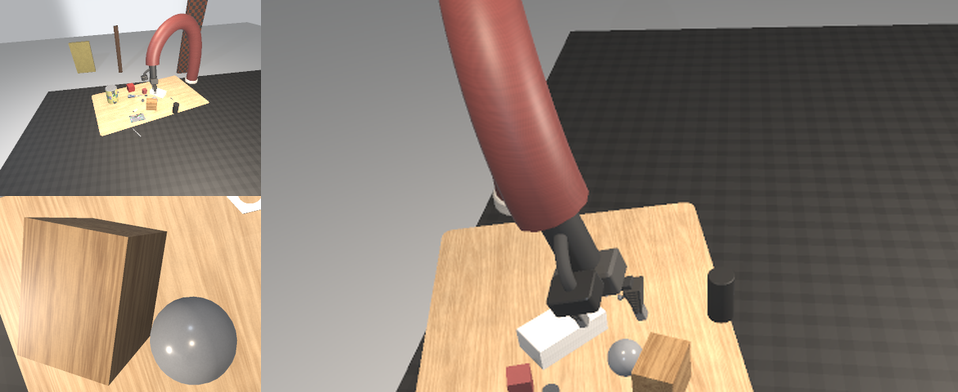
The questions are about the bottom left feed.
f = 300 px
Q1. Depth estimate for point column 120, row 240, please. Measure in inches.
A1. 4.4

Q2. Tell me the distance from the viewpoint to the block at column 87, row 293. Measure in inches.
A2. 4.8

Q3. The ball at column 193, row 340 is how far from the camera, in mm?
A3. 127

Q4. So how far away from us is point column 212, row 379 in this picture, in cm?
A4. 13.6

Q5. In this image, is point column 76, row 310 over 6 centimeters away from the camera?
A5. Yes

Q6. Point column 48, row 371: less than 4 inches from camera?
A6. No

